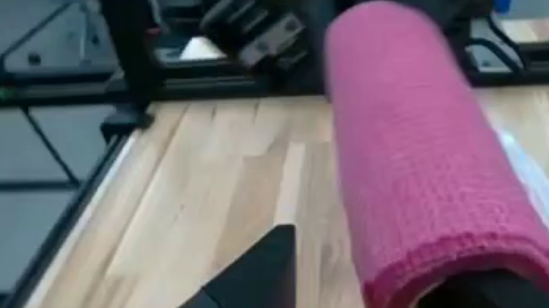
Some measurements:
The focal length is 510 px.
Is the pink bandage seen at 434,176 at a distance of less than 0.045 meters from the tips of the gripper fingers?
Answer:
yes
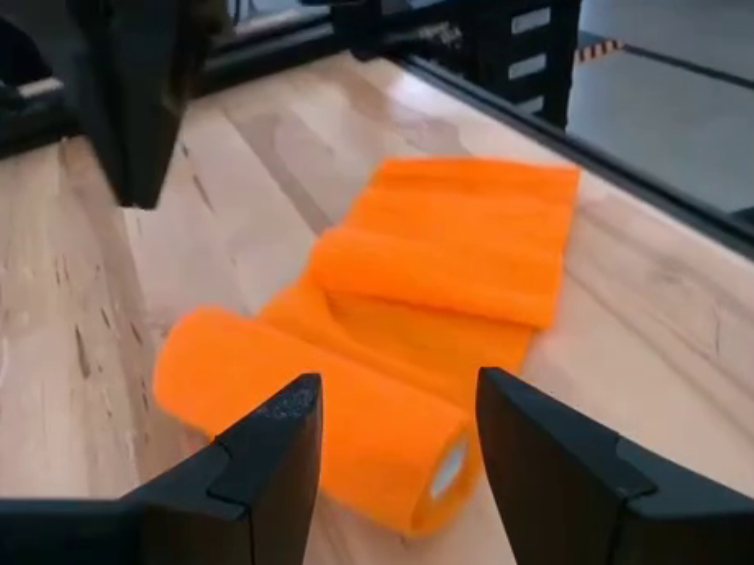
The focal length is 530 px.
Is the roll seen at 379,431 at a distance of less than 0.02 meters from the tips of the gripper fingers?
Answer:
no
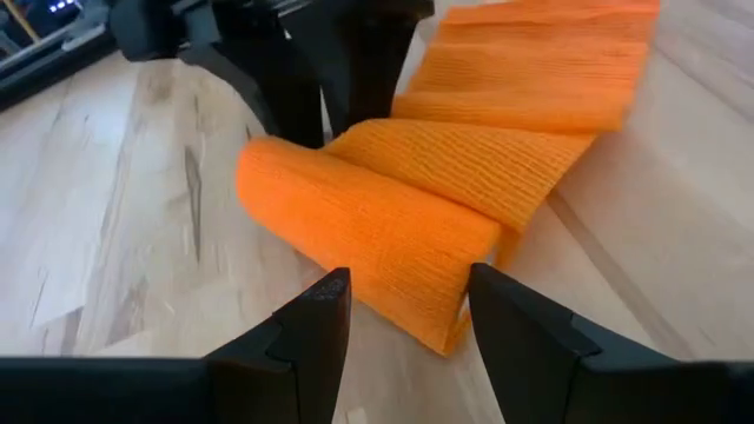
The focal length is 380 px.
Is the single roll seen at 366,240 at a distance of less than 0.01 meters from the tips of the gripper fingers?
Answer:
no
